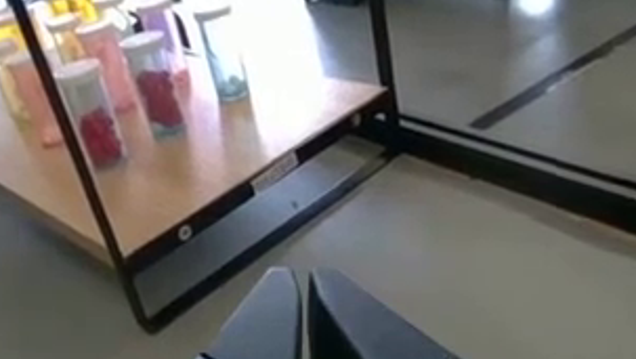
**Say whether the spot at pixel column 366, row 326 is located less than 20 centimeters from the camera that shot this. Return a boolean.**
True

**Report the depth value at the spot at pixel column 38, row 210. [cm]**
36.6 centimeters

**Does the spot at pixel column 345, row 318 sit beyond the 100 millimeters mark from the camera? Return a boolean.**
False

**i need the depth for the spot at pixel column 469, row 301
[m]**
0.318 meters

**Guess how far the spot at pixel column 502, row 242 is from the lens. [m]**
0.350 meters

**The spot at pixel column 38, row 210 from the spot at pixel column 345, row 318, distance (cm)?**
32.1 centimeters

